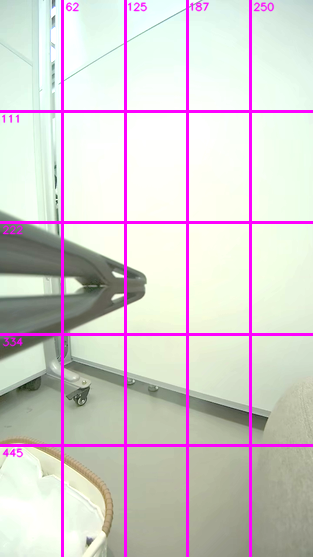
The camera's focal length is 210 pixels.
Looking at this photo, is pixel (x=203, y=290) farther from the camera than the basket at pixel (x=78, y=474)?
yes
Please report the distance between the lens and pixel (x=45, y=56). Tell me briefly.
Pixel (x=45, y=56) sits 70.4 centimetres from the camera.
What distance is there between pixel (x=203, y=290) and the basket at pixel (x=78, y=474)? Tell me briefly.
The distance separating pixel (x=203, y=290) and the basket at pixel (x=78, y=474) is roughly 49.9 centimetres.
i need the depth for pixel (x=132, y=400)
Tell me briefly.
The distance from the camera to pixel (x=132, y=400) is 75.6 centimetres.
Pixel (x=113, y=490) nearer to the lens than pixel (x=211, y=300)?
yes
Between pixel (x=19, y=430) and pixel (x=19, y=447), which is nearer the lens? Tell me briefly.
Comparing pixel (x=19, y=447) with pixel (x=19, y=430), the nearer to the camera is pixel (x=19, y=447).
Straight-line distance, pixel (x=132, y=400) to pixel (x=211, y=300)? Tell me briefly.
A string stretched from pixel (x=132, y=400) to pixel (x=211, y=300) would measure 46.4 centimetres.
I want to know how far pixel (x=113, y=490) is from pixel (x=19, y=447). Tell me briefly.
distance from pixel (x=113, y=490) to pixel (x=19, y=447) is roughly 22.2 centimetres
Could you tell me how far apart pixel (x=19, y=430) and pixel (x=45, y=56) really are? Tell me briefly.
Between pixel (x=19, y=430) and pixel (x=45, y=56), the distance is 124.3 centimetres.
